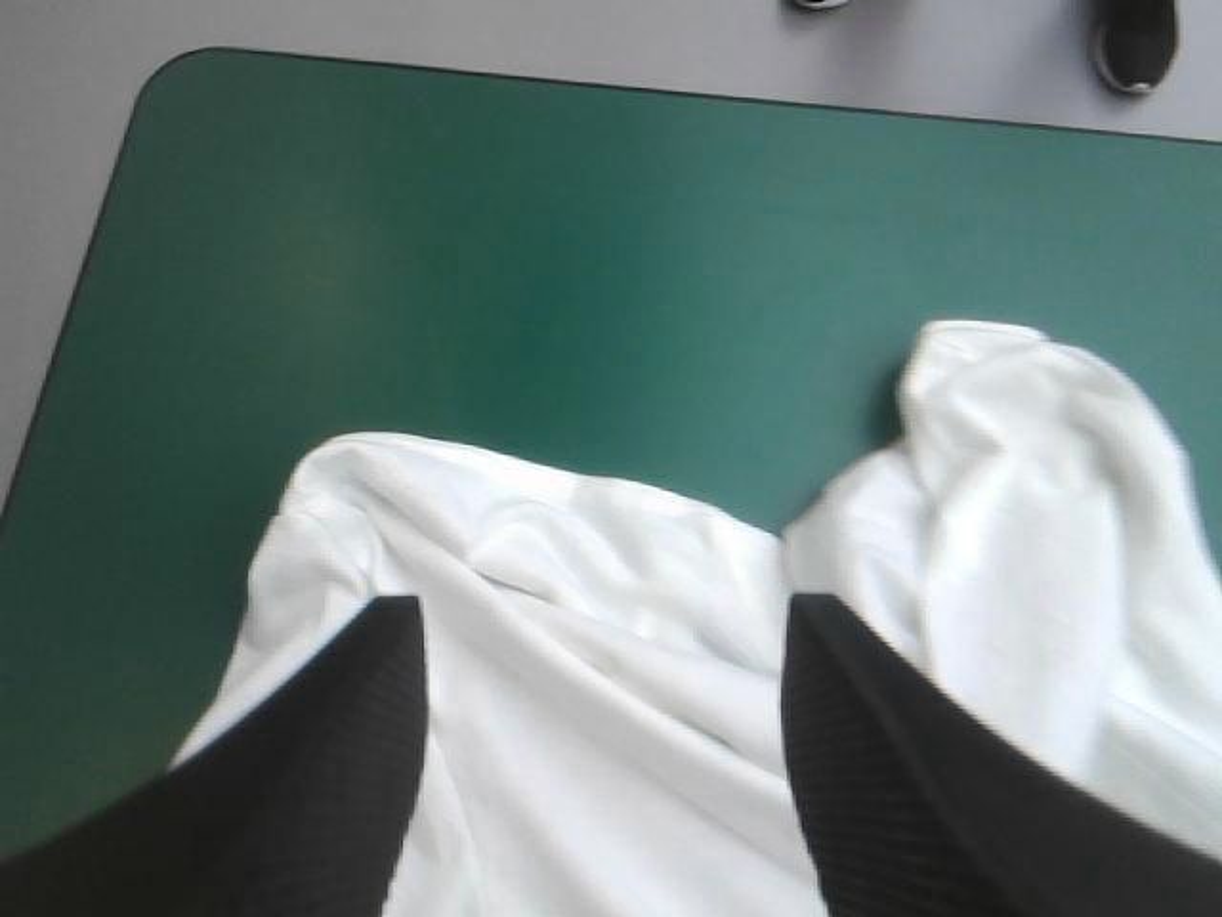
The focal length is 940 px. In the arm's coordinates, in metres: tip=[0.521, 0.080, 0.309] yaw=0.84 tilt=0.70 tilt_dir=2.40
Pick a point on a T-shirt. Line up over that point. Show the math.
T-shirt: at (631, 650)
Where the gripper would land: (606, 709)
Offset right in the image ≈ 0.009 m
Offset up in the image ≈ 0.019 m
Image right, in the arm's axes = (cos(yaw), sin(yaw)) = (cos(0.84), sin(0.84)) = (0.667, 0.745)
Image up, in the arm's axes = (-sin(yaw), cos(yaw)) = (-0.745, 0.667)
Move = offset right * image right + offset up * image up = 0.009 * (0.667, 0.745) + 0.019 * (-0.745, 0.667) = (-0.008, 0.019) m
Target = tip + move = (0.521, 0.080) + (-0.008, 0.019) = (0.513, 0.099) m
Length of the move = sqrt((-0.008)^2 + 0.019^2) = 0.021 m
Lined up already (within 0.02 m)? 0.021 >= 0.02, so no
